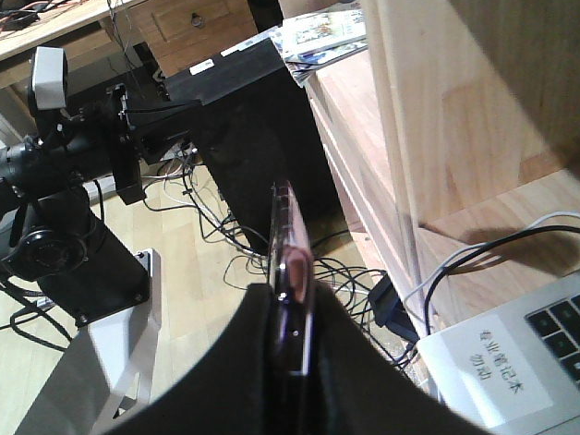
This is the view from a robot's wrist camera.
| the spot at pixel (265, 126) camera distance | 1.30 meters |
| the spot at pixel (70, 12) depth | 1.63 meters |
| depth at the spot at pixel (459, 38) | 0.34 meters |
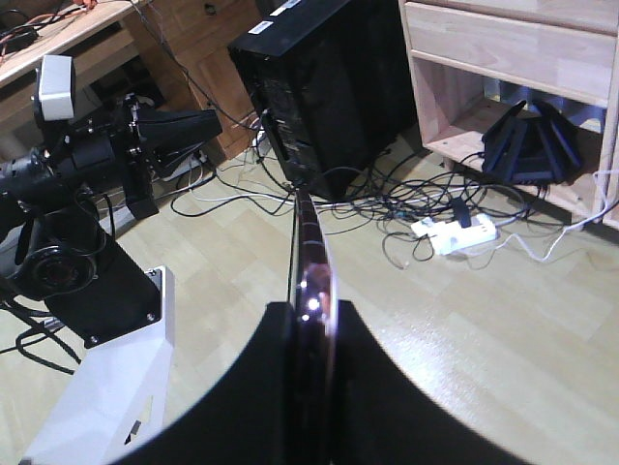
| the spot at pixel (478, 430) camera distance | 1.08 meters |
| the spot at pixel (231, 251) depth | 1.68 meters |
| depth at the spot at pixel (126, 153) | 0.42 meters |
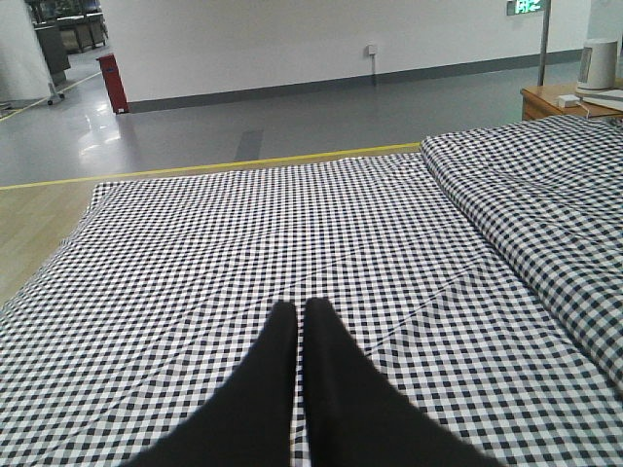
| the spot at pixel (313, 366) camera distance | 0.09 meters |
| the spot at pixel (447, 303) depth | 0.82 meters |
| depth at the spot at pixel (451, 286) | 0.86 meters |
